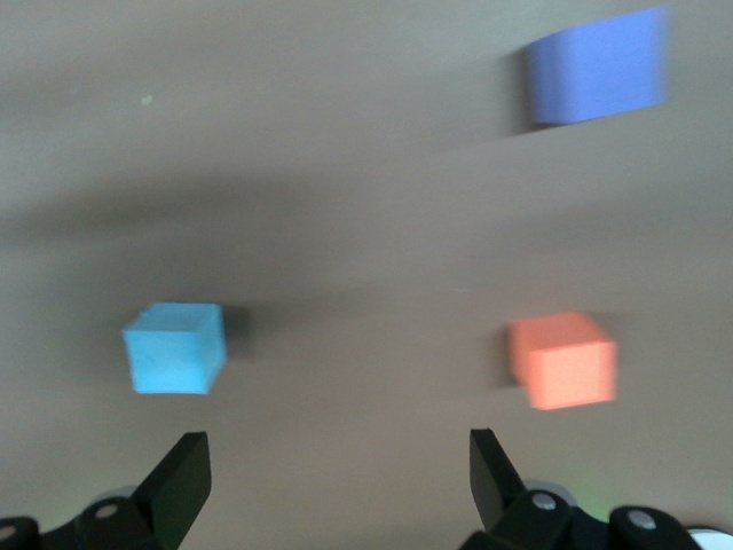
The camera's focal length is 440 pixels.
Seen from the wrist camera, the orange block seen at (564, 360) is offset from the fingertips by eighteen centimetres right.
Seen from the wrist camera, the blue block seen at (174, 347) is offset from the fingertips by fifteen centimetres left.
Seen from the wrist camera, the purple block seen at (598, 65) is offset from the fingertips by sixteen centimetres right.
